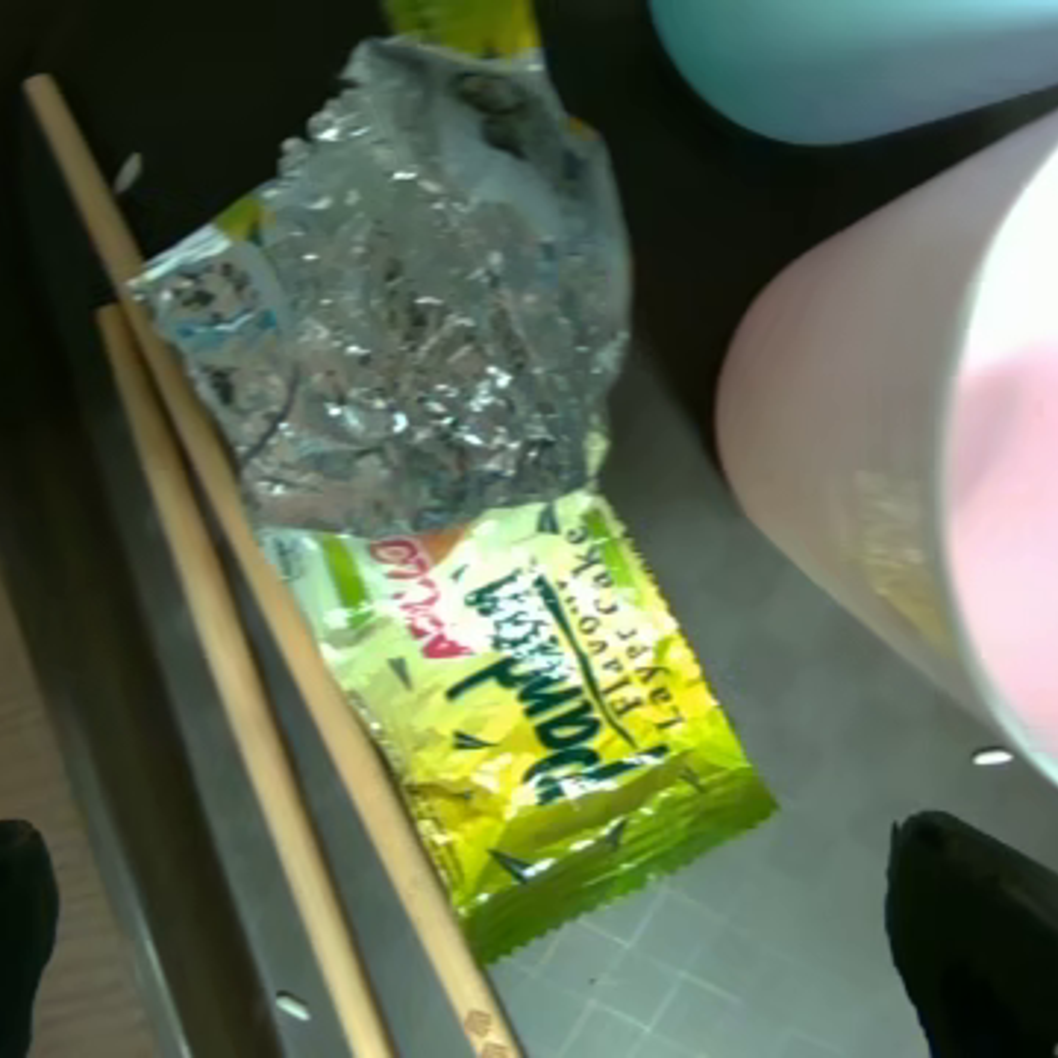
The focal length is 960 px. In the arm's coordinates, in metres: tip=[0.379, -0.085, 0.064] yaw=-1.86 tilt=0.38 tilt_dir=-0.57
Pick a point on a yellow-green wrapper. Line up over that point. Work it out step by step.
Yellow-green wrapper: pixel (506, 650)
Going straight down, the gripper lands at: (425, 707)
Gap right in the picture ≈ 0.014 m
Gap up in the picture ≈ 0.008 m
Picture right, in the arm's axes = (cos(yaw), sin(yaw)) = (cos(-1.86), sin(-1.86)) = (-0.285, -0.958)
Picture up, in the arm's axes = (-sin(yaw), cos(yaw)) = (0.958, -0.285)
Move = gap right × picture right + gap up × picture up = 0.014 × (-0.285, -0.958) + 0.008 × (0.958, -0.285) = (0.004, -0.016) m
New position = tip + move = (0.379, -0.085) + (0.004, -0.016) = (0.383, -0.101) m
Length of the move = √(0.004² + (-0.016)²) = 0.016 m
Already lined up (within 0.02 m)? 0.016 < 0.02, so yes
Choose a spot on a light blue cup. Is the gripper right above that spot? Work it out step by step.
Light blue cup: pixel (827, 72)
Going straight down, the gripper lands at: (425, 707)
Gap right in the picture ≈ 0.049 m
Gap up in the picture ≈ 0.090 m
Picture right, in the arm's axes = (cos(yaw), sin(yaw)) = (cos(-1.86), sin(-1.86)) = (-0.285, -0.958)
Picture up, in the arm's axes = (-sin(yaw), cos(yaw)) = (0.958, -0.285)
Move = gap right × picture right + gap up × picture up = 0.049 × (-0.285, -0.958) + 0.090 × (0.958, -0.285) = (0.072, -0.073) m
New position = tip + move = (0.379, -0.085) + (0.072, -0.073) = (0.451, -0.158) m
Length of the move = √(0.072² + (-0.073)²) = 0.103 m
Lined up (within 0.02 m)? 0.103 ≥ 0.02, so no
